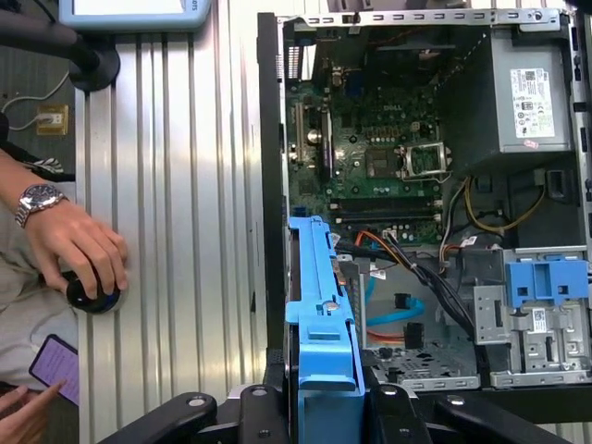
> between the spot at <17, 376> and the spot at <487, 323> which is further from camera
the spot at <17, 376>
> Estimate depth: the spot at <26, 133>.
138.6 cm
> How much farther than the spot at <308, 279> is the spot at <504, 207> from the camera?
36.7 cm
